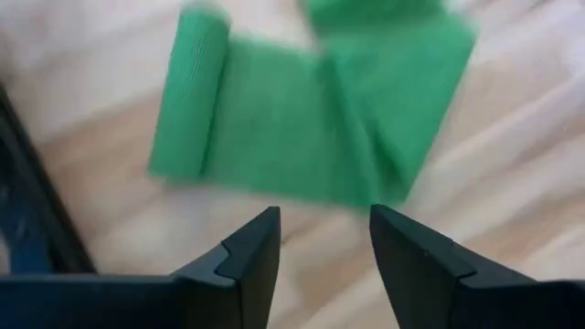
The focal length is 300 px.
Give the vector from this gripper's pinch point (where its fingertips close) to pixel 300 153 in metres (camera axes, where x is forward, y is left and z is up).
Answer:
(0.081, 0.006, 0.027)

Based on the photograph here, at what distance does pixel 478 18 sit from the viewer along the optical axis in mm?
220

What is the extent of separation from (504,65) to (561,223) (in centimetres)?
12.1

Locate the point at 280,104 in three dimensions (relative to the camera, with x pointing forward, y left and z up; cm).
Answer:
(19.5, 0.9, 4.1)

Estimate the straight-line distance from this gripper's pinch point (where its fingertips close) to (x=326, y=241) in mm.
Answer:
89

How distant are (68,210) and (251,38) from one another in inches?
6.37

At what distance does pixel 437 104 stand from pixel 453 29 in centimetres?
6.3

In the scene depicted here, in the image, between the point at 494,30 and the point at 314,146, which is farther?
the point at 494,30

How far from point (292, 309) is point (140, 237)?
0.106 meters

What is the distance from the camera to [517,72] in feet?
0.713

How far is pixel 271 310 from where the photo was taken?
0.610 ft

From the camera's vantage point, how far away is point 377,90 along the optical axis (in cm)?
19.4

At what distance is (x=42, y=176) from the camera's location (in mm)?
177

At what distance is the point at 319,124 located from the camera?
19.1 centimetres

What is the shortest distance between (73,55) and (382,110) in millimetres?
206

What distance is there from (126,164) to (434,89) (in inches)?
8.18

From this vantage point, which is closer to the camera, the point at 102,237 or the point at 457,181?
the point at 102,237

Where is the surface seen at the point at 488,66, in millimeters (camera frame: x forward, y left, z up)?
(216, -143, 74)

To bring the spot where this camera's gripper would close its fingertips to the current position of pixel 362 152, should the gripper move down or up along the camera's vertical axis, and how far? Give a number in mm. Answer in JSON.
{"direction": "up", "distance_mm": 28}

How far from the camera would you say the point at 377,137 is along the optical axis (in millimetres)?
190

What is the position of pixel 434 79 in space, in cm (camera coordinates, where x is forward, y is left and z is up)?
(19.8, -9.5, 5.8)

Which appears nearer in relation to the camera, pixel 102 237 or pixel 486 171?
pixel 102 237

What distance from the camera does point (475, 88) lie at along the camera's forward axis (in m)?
0.213

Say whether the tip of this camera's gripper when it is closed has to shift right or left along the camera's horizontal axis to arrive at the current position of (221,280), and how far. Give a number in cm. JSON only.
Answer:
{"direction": "left", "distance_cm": 2.4}

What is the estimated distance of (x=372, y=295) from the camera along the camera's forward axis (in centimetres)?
19.2
